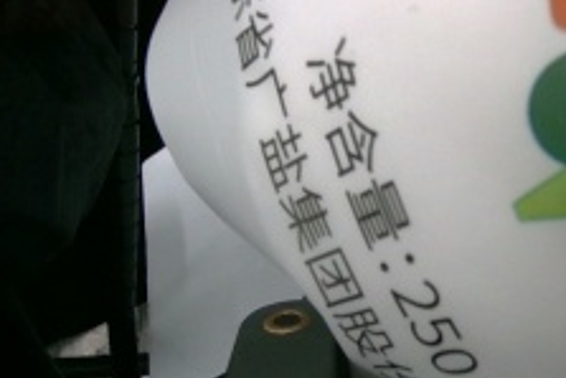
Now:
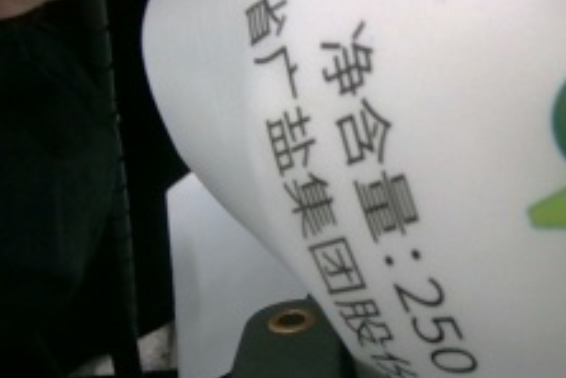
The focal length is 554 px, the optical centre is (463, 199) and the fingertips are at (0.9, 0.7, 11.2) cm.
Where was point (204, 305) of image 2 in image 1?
[190, 276]
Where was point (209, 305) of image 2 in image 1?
[194, 275]
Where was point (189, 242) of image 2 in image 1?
[175, 209]
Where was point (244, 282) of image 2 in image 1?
[231, 252]
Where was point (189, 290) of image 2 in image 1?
[171, 261]
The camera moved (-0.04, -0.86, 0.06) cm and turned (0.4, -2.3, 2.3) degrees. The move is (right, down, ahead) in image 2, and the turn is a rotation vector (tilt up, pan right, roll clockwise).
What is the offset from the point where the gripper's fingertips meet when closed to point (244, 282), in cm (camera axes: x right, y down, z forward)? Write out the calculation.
Match in image 1: (231, 252)
Lens distortion: small
With the camera's turn undone = (231, 252) rotated by (-0.4, 2.3, -2.3) degrees = (259, 264)
Disparity in y = 264 - 282 = -18 px
Pixels from centre = 264 - 199 = 65 px
Depth = (focal length * move down - pixels from centre * move ahead) / disparity = (554 * (-0.86) - 65 * 0.06) / (-18) = (-476.44 - 3.9) / (-18) = -480.34 / (-18) = 26.7 cm
Right of the camera = (x - centre x) * depth / focal length = (244 - 463) * 26.7 / 554 = -10.6 cm
Down from the camera = (y - centre y) * depth / focal length = (282 - 199) * 26.7 / 554 = 4.0 cm
Offset = (right, down, depth) - fingertips = (-10.6, 4.0, 26.7) - (0.9, 0.7, 11.2) = (-11.5, 3.3, 15.5) cm
Between the fingers? no
